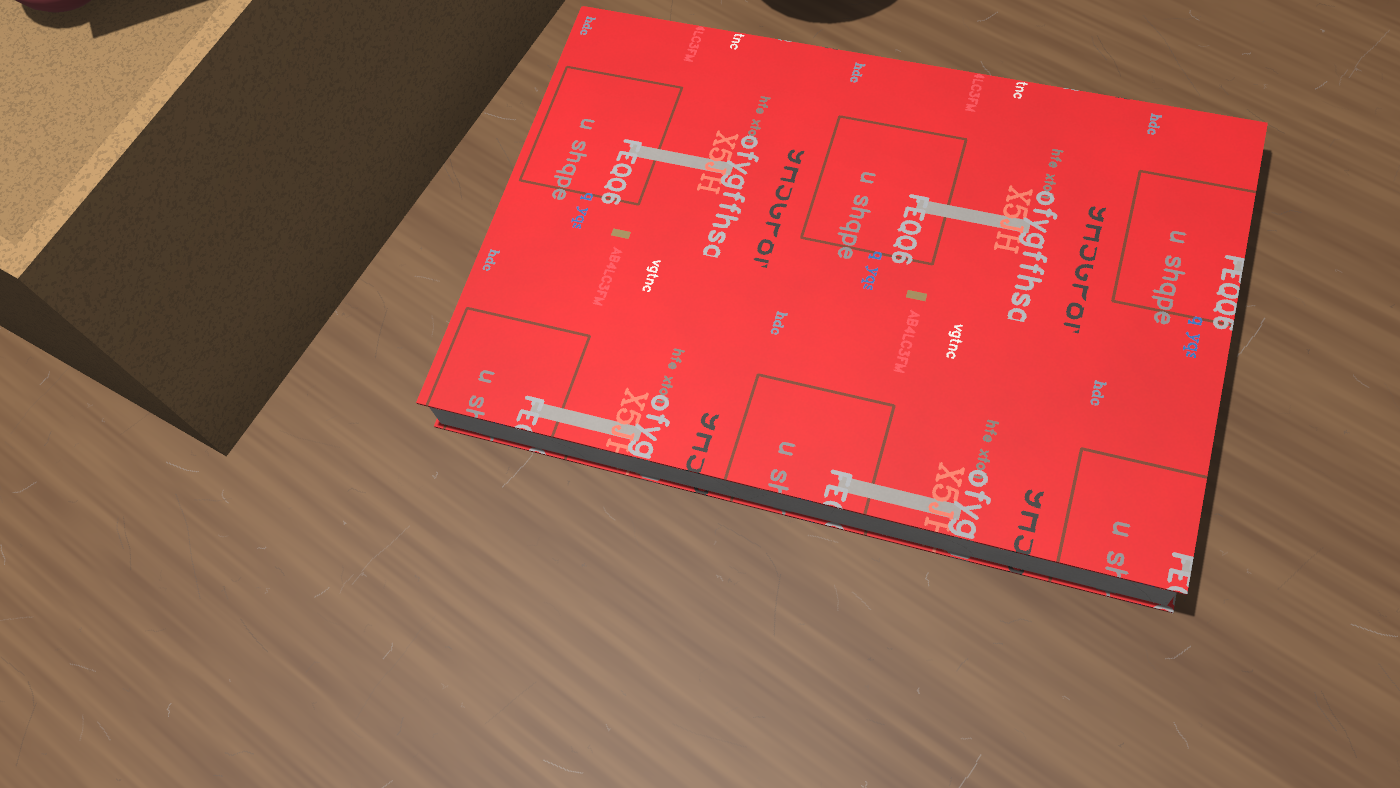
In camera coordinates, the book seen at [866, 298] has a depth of 418 mm.
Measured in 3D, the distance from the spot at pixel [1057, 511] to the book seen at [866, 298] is 88 mm.
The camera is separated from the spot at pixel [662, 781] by 384 mm.
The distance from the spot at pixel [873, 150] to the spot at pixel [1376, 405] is 173 mm.
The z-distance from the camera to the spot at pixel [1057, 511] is 383 mm.
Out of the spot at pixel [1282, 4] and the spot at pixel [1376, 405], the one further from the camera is the spot at pixel [1282, 4].
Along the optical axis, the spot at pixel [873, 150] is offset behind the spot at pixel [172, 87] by 85 mm.
